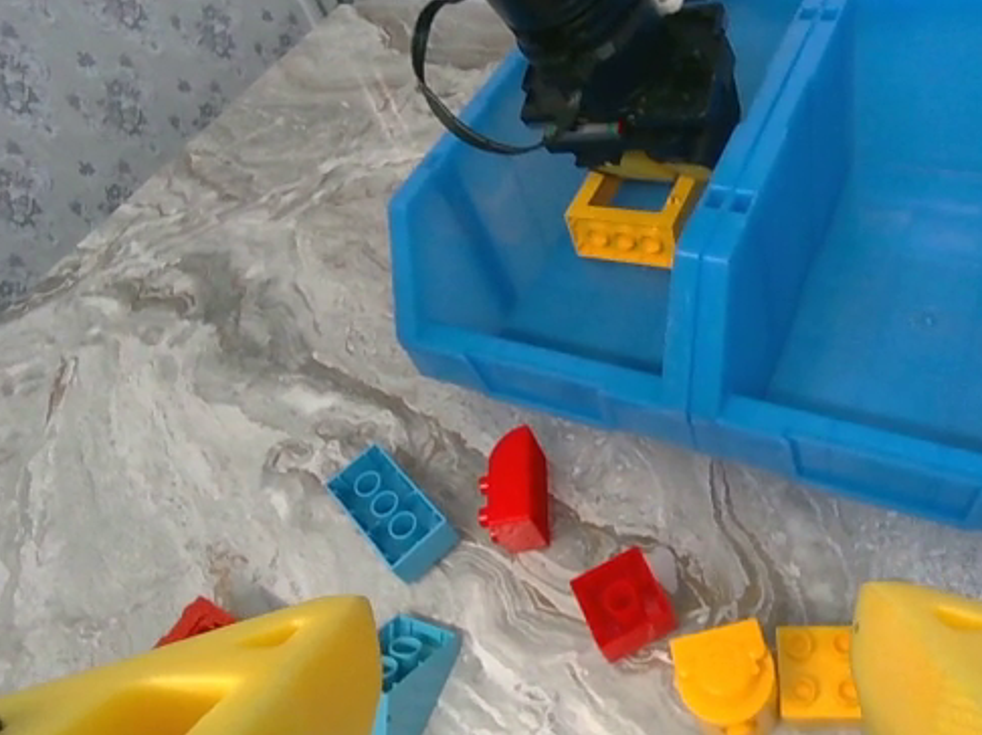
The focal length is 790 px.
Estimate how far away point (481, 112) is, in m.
0.386
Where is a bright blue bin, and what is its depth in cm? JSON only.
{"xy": [940, 287], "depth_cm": 39.5}
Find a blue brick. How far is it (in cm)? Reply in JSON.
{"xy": [388, 507], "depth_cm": 37.1}
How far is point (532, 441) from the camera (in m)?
0.365
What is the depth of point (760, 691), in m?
0.260
